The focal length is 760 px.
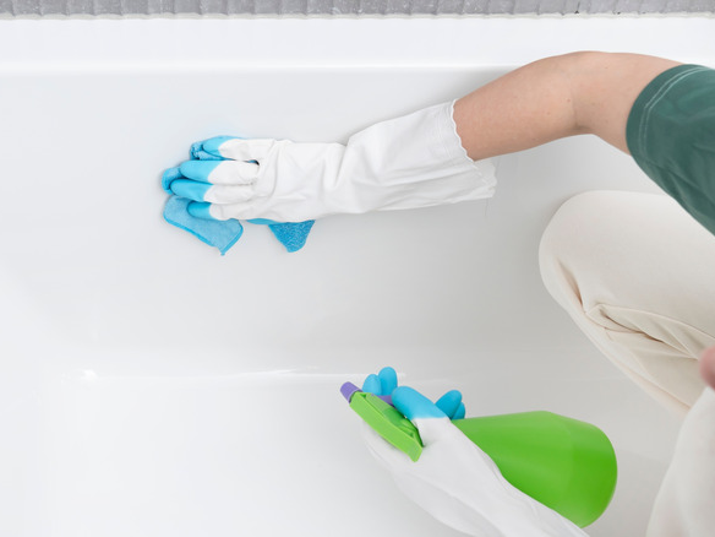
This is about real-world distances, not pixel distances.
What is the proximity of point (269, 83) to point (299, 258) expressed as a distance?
244mm

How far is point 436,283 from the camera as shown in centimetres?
99

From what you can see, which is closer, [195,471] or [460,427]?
[460,427]

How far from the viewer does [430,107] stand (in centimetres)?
79

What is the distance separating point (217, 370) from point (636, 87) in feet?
2.19

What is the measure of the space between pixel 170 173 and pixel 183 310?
233mm

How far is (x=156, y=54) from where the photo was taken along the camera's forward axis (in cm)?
76

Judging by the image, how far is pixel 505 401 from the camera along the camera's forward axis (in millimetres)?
1071

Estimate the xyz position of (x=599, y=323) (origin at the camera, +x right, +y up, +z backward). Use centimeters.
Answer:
(27, -6, -83)

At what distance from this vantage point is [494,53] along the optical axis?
786 millimetres

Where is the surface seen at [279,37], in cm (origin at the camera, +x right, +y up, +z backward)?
(-8, 24, -78)

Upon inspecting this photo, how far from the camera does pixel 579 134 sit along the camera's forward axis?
0.75 m

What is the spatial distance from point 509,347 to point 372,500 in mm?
288

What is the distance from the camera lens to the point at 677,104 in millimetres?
618

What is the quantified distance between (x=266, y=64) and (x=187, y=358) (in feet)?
1.52

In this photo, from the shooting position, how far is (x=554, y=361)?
3.58 ft

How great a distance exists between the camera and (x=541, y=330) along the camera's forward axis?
1.07 meters

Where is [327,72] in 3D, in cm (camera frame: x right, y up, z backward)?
(-3, 20, -77)

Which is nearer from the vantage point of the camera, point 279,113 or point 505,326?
point 279,113

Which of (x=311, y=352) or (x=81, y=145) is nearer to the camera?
(x=81, y=145)

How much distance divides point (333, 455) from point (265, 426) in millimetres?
103
